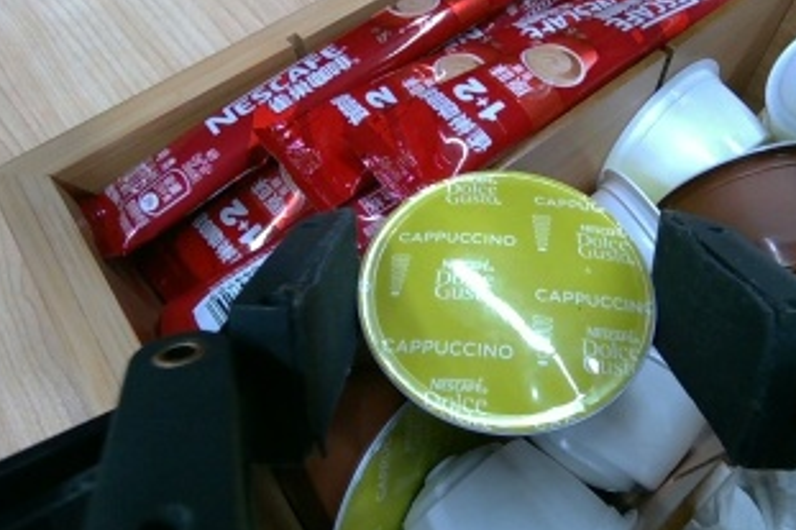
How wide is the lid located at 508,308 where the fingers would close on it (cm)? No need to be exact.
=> 5 cm
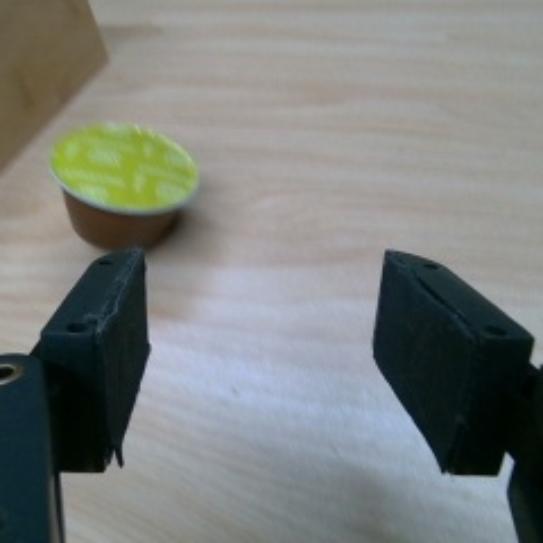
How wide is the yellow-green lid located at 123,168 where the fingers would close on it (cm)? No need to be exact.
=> 5 cm
